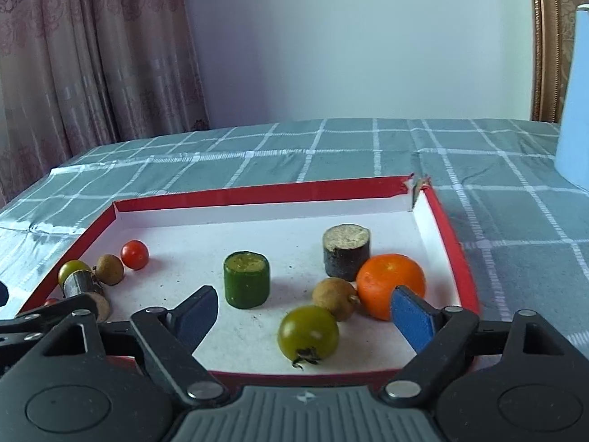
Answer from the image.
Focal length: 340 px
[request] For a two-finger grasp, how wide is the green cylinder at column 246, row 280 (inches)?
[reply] roughly 1.2 inches
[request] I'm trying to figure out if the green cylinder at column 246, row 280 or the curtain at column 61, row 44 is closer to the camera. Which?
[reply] The green cylinder.
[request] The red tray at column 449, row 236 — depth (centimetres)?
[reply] 21.8 centimetres, roughly.
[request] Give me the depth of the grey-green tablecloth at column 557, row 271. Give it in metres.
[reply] 0.207 metres from the camera.
